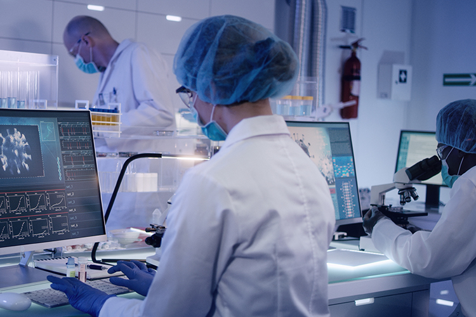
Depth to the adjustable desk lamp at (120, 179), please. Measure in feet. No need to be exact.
9
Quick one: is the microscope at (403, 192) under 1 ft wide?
Yes.
